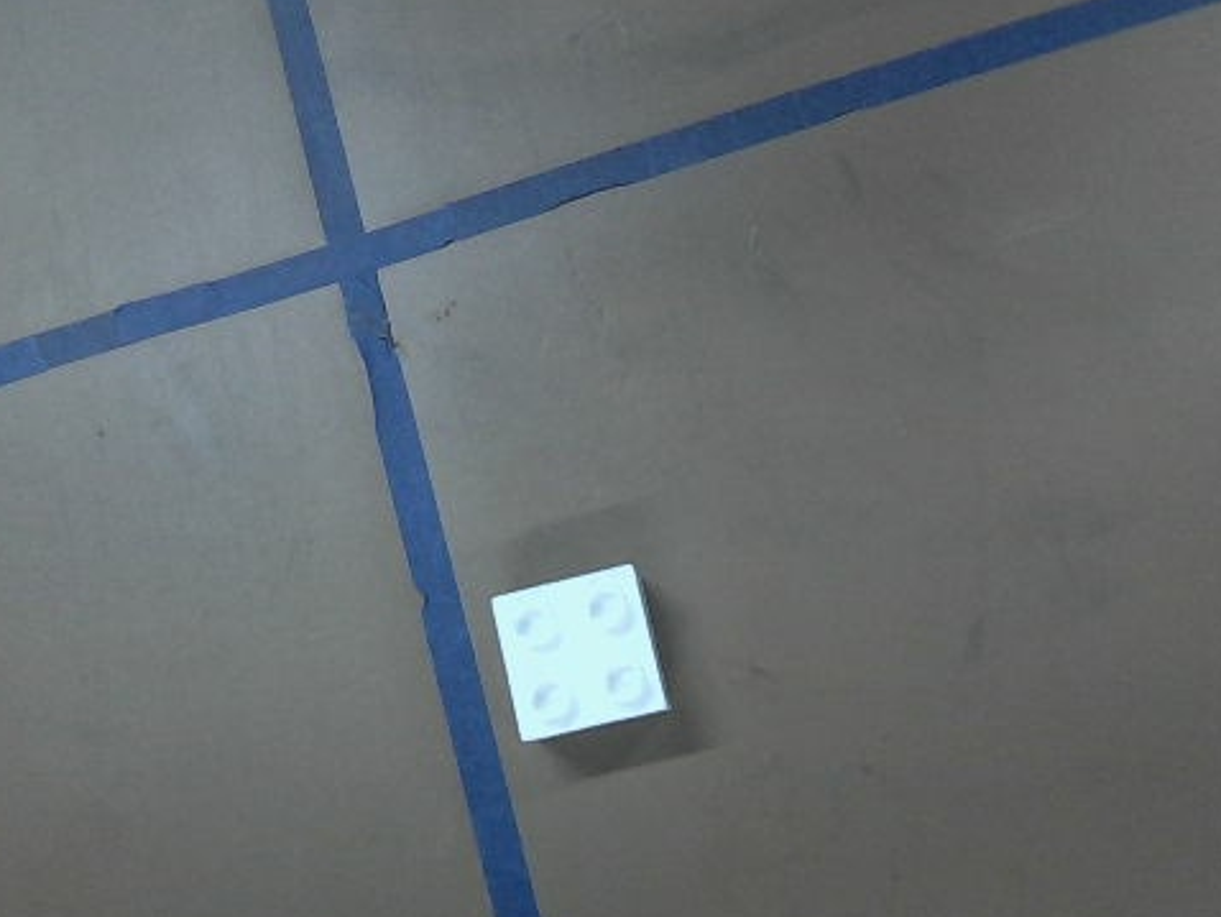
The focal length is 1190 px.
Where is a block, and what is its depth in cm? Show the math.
Location: (576, 637)
Opposite edges: (561, 579), (596, 726)
Size in the image = √((596 - 561)² + (726 - 579)²) = 151 px
True size ≈ 3.2 cm
Depth = focal length × true size / size in the image = 1190 × 3.2 / 151 = 25.2 cm
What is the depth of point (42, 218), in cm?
30.5
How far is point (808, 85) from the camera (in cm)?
28.3
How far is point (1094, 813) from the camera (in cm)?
25.1
